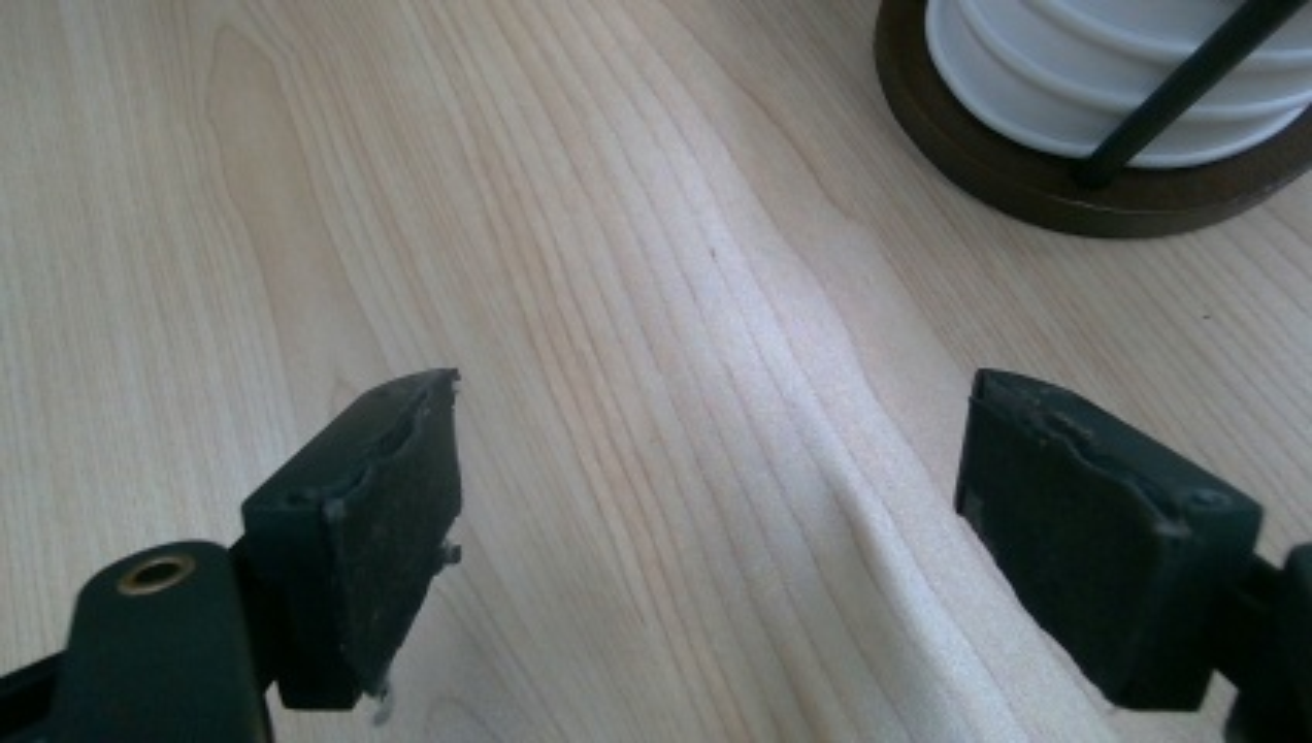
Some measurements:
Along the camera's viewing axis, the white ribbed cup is 13.4 centimetres out.
